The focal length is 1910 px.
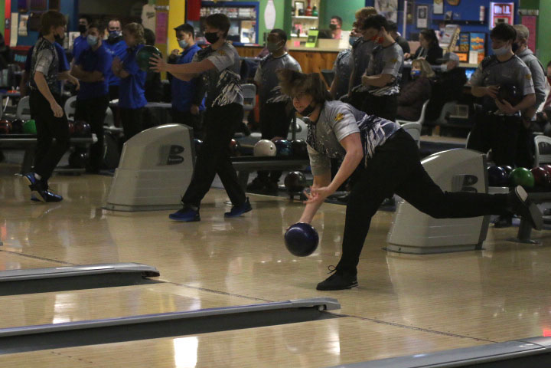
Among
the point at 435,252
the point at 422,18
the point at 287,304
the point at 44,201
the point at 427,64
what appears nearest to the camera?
the point at 287,304

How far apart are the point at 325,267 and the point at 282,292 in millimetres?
1342

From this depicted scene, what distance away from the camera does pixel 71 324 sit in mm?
6937

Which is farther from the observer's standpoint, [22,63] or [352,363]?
[22,63]

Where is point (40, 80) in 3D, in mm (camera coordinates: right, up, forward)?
(-1733, 766, 14102)

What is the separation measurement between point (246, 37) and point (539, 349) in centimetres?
2914

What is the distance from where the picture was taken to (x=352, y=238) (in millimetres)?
8922

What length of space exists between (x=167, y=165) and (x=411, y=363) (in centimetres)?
861

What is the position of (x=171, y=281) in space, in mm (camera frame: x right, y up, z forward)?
(-502, -472, 9242)

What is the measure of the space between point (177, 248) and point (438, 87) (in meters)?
13.6

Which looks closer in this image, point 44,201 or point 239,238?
point 239,238

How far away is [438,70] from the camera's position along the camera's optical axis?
25.0 meters

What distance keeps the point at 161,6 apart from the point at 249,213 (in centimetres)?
1762

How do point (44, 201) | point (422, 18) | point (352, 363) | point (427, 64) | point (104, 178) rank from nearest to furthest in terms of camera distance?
1. point (352, 363)
2. point (44, 201)
3. point (104, 178)
4. point (427, 64)
5. point (422, 18)

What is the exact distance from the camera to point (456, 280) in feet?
31.7

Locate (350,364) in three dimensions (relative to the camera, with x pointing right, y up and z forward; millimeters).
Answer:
(227, -547, 5797)

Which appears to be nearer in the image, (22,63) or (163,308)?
(163,308)

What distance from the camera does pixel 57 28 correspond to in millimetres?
14312

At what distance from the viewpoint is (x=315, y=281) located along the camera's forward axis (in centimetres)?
942

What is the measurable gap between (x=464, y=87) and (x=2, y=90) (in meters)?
6.73

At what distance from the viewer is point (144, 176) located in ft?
45.9

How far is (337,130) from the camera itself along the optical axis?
859cm

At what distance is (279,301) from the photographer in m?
8.10
